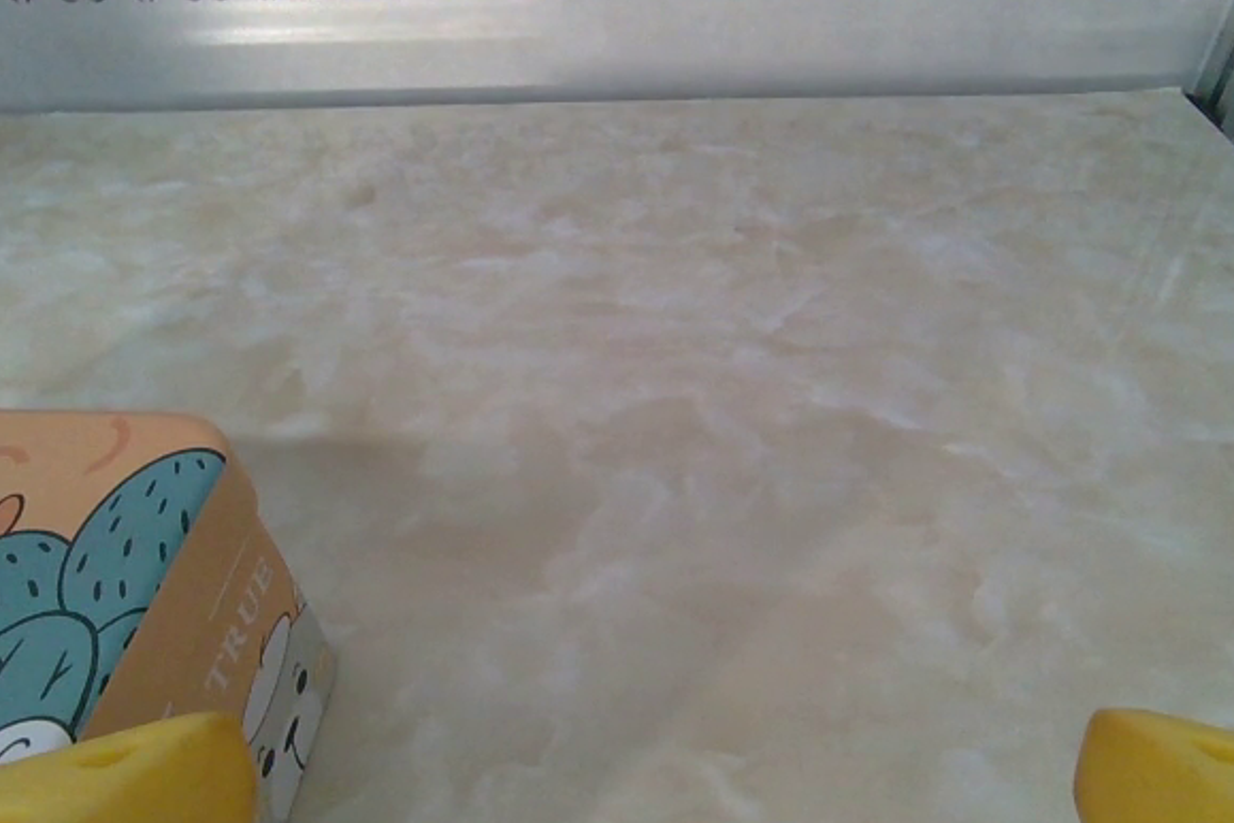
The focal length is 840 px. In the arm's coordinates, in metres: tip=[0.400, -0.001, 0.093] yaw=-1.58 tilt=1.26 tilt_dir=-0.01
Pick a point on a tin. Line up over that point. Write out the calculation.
Tin: at (139, 600)
Spot straight below the gripper: below the picture
Offset right in the picture ≈ -0.076 m
Offset up in the picture ≈ 0.028 m
Picture right, in the arm's axes = (cos(yaw), sin(yaw)) = (cos(-1.58), sin(-1.58)) = (-0.009, -1.000)
Picture up, in the arm's axes = (-sin(yaw), cos(yaw)) = (1.000, -0.009)
Move = offset right × picture right + offset up × picture up = -0.076 × (-0.009, -1.000) + 0.028 × (1.000, -0.009) = (0.029, 0.076) m
Goal = tip + move = (0.400, -0.001) + (0.029, 0.076) = (0.429, 0.075) m
Length of the move = √(0.029² + 0.076²) = 0.081 m
Lined up before the move (within 0.02 m)? 0.081 ≥ 0.02, so no
